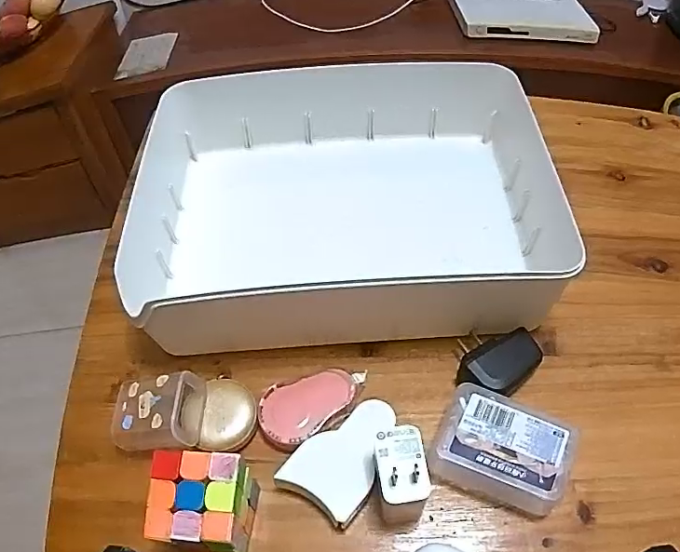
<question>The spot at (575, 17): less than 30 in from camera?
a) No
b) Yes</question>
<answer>a</answer>
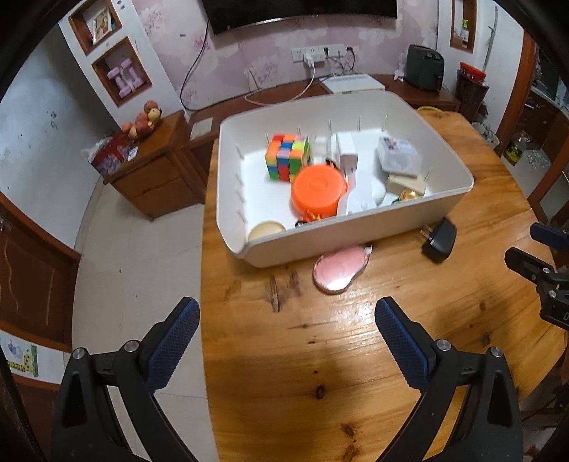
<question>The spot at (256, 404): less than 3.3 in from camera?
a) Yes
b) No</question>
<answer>b</answer>
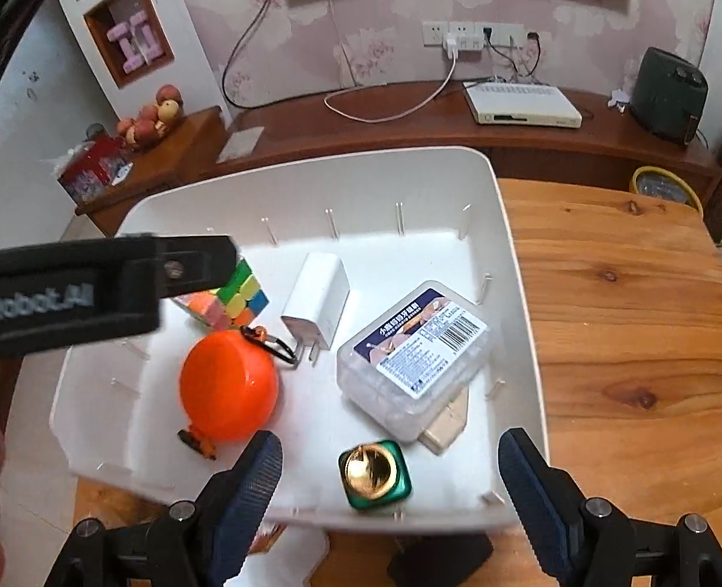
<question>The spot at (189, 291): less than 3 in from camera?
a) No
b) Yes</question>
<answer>a</answer>
